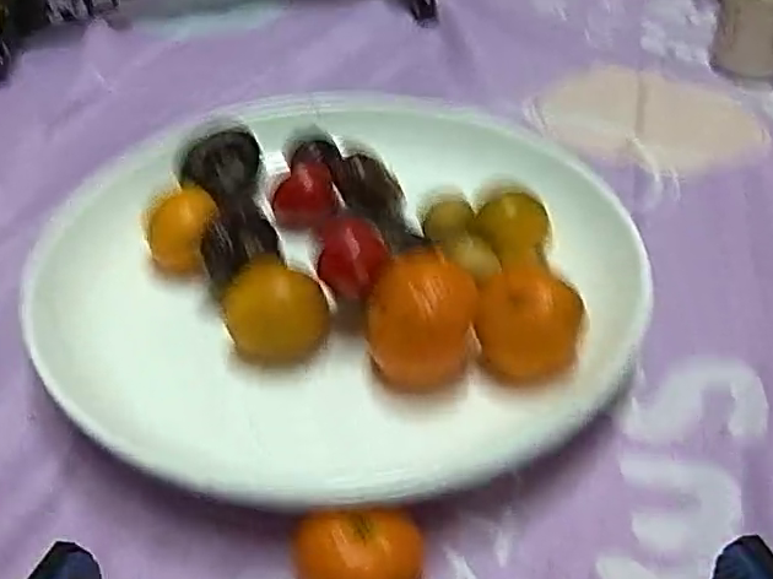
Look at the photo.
<question>One of the fruits less wide than 2 centimeters? Yes or no?</question>
<answer>No</answer>
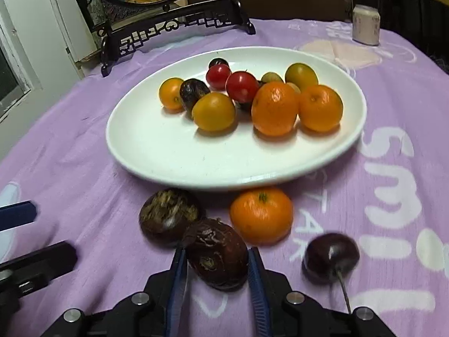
<question>The mandarin less wide than 8.1 centimeters? Yes or no?</question>
<answer>Yes</answer>
